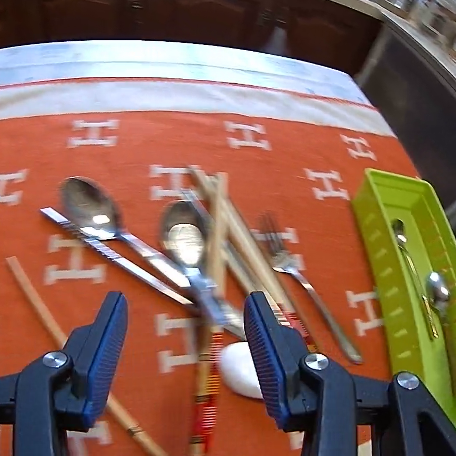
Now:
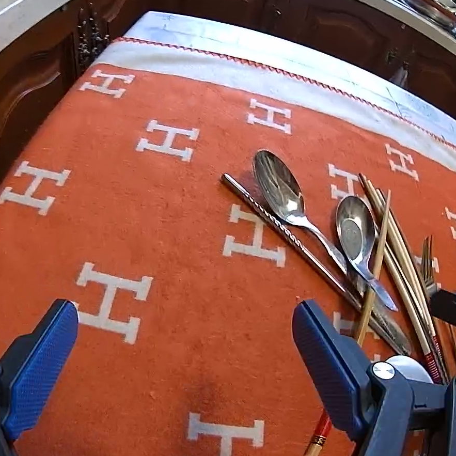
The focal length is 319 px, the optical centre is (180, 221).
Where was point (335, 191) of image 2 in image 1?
[158, 192]
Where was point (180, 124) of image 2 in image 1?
[10, 169]
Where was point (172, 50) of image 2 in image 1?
[9, 91]
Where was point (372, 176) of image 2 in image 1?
[206, 162]
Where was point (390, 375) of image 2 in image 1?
on the gripper
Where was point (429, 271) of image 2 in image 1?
[278, 245]
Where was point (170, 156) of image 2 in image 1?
[1, 204]
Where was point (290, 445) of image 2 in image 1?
[137, 440]
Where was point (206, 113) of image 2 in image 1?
[32, 150]
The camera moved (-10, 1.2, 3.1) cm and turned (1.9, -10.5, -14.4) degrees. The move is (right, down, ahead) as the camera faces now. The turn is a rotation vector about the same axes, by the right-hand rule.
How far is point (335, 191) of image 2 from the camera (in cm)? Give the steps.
Match in image 1: (158, 192)
Lens distortion: too large to triangulate
Depth ≈ 26.3 cm
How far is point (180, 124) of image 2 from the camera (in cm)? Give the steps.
Match in image 1: (10, 169)
Lens distortion: too large to triangulate
Depth ≈ 28.3 cm
